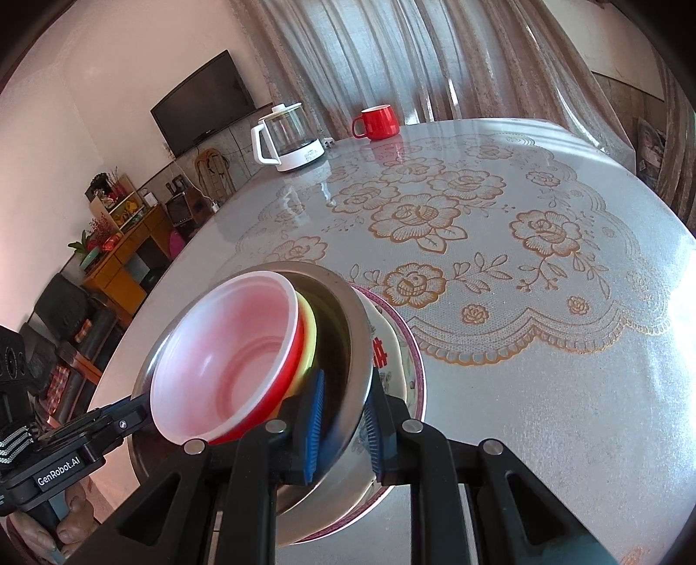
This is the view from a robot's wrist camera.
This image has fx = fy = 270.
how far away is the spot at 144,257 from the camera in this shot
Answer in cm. 252.4 cm
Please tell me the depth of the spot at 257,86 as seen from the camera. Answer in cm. 140.0 cm
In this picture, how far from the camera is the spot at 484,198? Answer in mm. 286 mm
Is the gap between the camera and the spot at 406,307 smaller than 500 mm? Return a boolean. true
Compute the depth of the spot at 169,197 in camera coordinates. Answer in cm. 225.4 cm
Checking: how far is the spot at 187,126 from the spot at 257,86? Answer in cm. 76.6 cm
